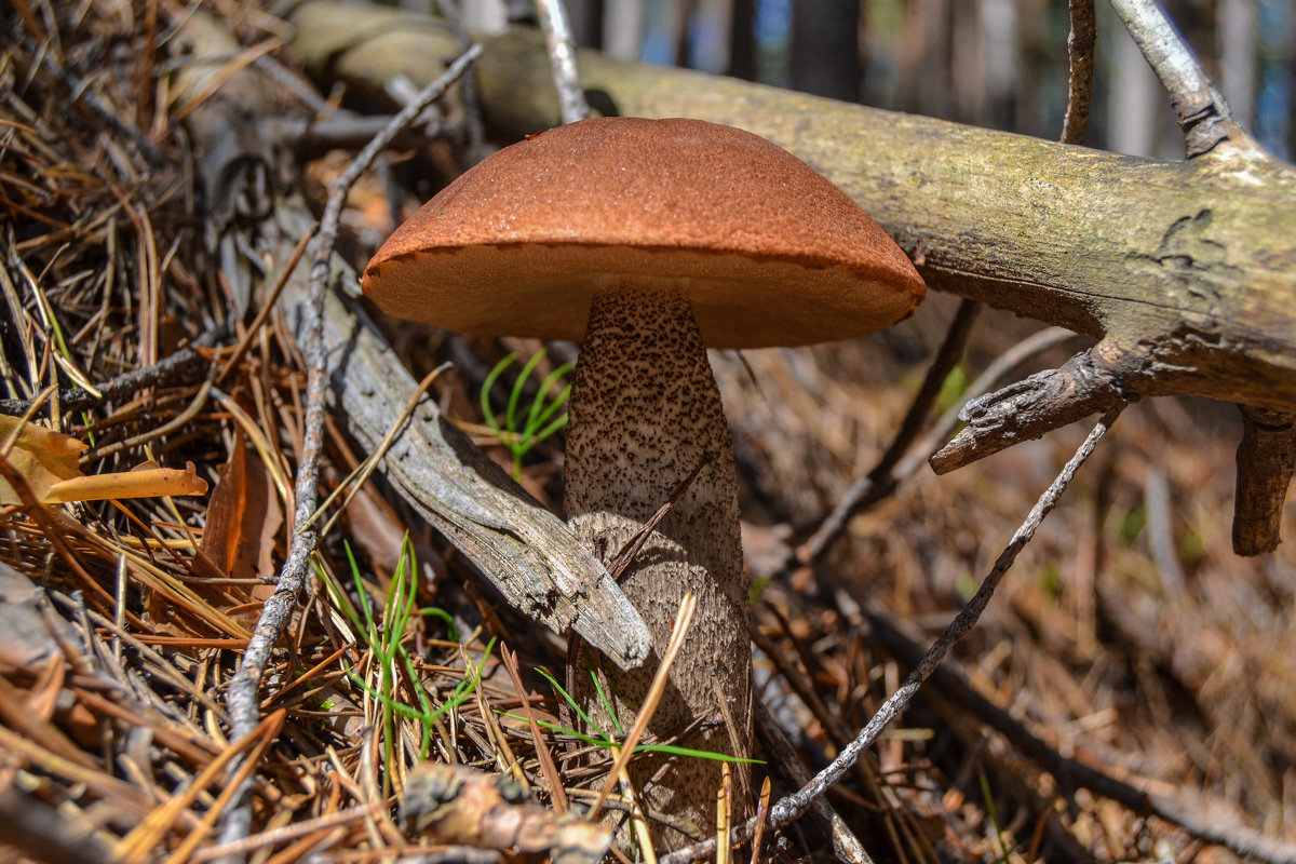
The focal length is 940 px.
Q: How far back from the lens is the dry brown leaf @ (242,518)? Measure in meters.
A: About 0.196 m
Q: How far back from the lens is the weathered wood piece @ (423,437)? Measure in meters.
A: About 0.201 m
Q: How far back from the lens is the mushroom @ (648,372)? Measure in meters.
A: About 0.193 m
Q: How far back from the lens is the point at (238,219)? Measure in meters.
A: About 0.243 m
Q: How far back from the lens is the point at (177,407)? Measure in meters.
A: About 0.212 m
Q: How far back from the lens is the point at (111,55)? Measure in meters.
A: About 0.275 m
